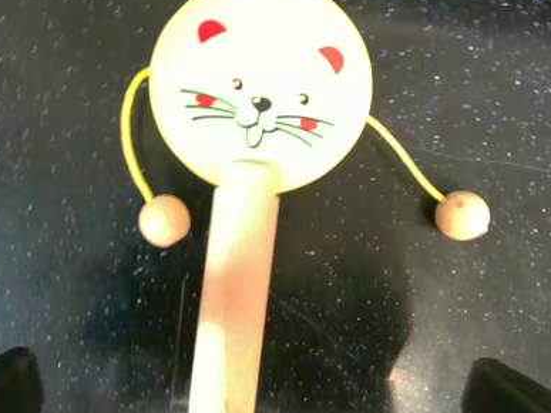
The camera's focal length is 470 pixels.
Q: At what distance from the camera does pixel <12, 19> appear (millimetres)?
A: Approx. 110 millimetres.
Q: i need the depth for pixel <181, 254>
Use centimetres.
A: Approx. 11.6 centimetres.
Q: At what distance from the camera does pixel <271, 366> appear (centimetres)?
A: Approx. 11.9 centimetres.
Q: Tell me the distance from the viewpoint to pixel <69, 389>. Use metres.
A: Approx. 0.114 metres.
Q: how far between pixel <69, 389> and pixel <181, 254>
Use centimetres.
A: Approx. 4.4 centimetres.
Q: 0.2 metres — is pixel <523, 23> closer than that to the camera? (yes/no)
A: Yes.
